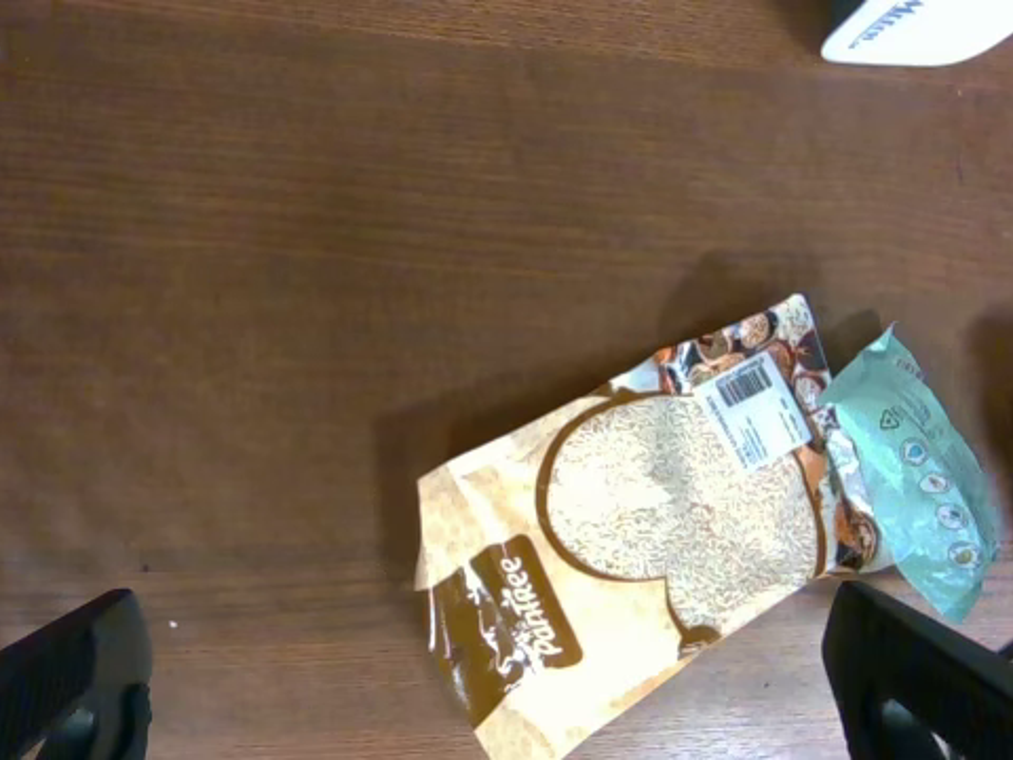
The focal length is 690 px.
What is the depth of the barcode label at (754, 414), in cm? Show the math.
True size ~ 4.7 cm
Opposite edges: (731, 371), (777, 456)
Apparent size = sqrt((777 - 731)**2 + (456 - 371)**2) = 97 px
Distance from the camera = focal length * true size / apparent size = 690 * 4.7 / 97 = 33.4 cm
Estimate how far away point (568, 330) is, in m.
0.333
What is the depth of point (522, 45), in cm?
32.3
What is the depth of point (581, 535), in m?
0.318
